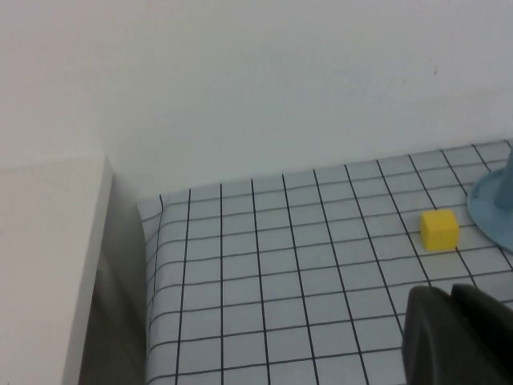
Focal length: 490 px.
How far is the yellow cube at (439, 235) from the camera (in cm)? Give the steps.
True size ≈ 5.2 cm
Edges: (438, 209), (441, 251)
Apparent size = √((441 − 438)² + (251 − 209)²) = 42 px
Distance = focal length × true size / apparent size = 490 × 5.2 / 42 = 60.7 cm
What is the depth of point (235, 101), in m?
0.69
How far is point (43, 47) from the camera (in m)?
0.61
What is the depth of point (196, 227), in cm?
71.5
